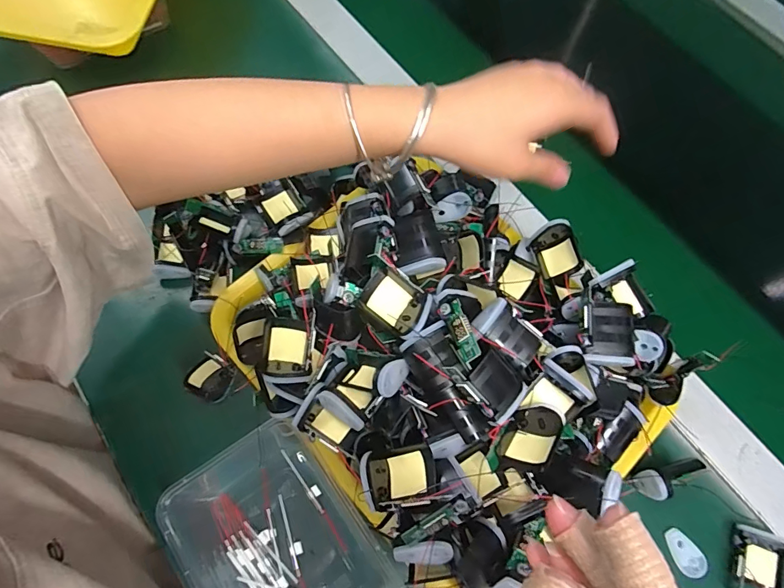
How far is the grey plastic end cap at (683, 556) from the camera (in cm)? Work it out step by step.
Endpoints: (666, 530), (703, 577)
True span: about 4.7 cm
Apparent span = sqrt((703 - 666)^2 + (577 - 530)^2) = 60 px
Focal length: about 430 px
Distance = focal length * true span / apparent span = 430 * 4.7 / 60 = 33.7 cm
